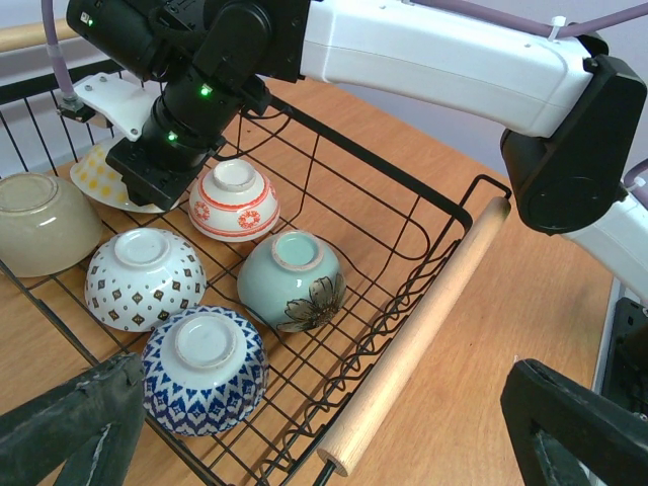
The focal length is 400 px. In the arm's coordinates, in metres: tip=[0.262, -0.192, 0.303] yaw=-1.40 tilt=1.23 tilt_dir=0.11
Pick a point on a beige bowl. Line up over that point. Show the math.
Beige bowl: at (51, 227)
Where the gripper would land: below the picture
Gap right in the picture ≈ -0.232 m
Gap up in the picture ≈ 0.229 m
Picture right, in the arm's axes = (cos(yaw), sin(yaw)) = (cos(-1.40), sin(-1.40)) = (0.170, -0.985)
Picture up, in the arm's axes = (-sin(yaw), cos(yaw)) = (0.985, 0.170)
Move = gap right · picture right + gap up · picture up = -0.232 · (0.170, -0.985) + 0.229 · (0.985, 0.170) = (0.186, 0.267) m
Goal = tip + move = (0.262, -0.192) + (0.186, 0.267) = (0.448, 0.075) m
Distance to move = √(0.186² + 0.267²) = 0.325 m
Already lined up (within 0.02 m)? 0.325 ≥ 0.02, so no
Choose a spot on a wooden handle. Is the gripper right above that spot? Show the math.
Wooden handle: at (345, 442)
Where the gripper would land: below the picture
Gap right in the picture ≈ 0.028 m
Gap up in the picture ≈ 0.017 m
Picture right, in the arm's axes = (cos(yaw), sin(yaw)) = (cos(-1.40), sin(-1.40)) = (0.170, -0.985)
Picture up, in the arm's axes = (-sin(yaw), cos(yaw)) = (0.985, 0.170)
Move = gap right · picture right + gap up · picture up = 0.028 · (0.170, -0.985) + 0.017 · (0.985, 0.170) = (0.022, -0.025) m
Goal = tip + move = (0.262, -0.192) + (0.022, -0.025) = (0.284, -0.217) m
Distance to move = √(0.022² + (-0.025)²) = 0.033 m
Lined up (within 0.02 m)? 0.033 ≥ 0.02, so no
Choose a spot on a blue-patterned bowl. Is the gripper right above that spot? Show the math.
Blue-patterned bowl: at (206, 358)
Where the gripper would land: below the picture
Gap right in the picture ≈ -0.058 m
Gap up in the picture ≈ 0.110 m
Picture right, in the arm's axes = (cos(yaw), sin(yaw)) = (cos(-1.40), sin(-1.40)) = (0.170, -0.985)
Picture up, in the arm's axes = (-sin(yaw), cos(yaw)) = (0.985, 0.170)
Move = gap right · picture right + gap up · picture up = -0.058 · (0.170, -0.985) + 0.110 · (0.985, 0.170) = (0.098, 0.076) m
Goal = tip + move = (0.262, -0.192) + (0.098, 0.076) = (0.360, -0.116) m
Distance to move = √(0.098² + 0.076²) = 0.124 m
Lined up (within 0.02 m)? 0.124 ≥ 0.02, so no
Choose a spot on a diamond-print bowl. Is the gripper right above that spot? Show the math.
Diamond-print bowl: at (145, 277)
Where the gripper would land: below the picture
Gap right in the picture ≈ -0.130 m
Gap up in the picture ≈ 0.186 m
Picture right, in the arm's axes = (cos(yaw), sin(yaw)) = (cos(-1.40), sin(-1.40)) = (0.170, -0.985)
Picture up, in the arm's axes = (-sin(yaw), cos(yaw)) = (0.985, 0.170)
Move = gap right · picture right + gap up · picture up = -0.130 · (0.170, -0.985) + 0.186 · (0.985, 0.170) = (0.161, 0.160) m
Goal = tip + move = (0.262, -0.192) + (0.161, 0.160) = (0.423, -0.032) m
Distance to move = √(0.161² + 0.160²) = 0.227 m
Lined up (within 0.02 m)? 0.227 ≥ 0.02, so no
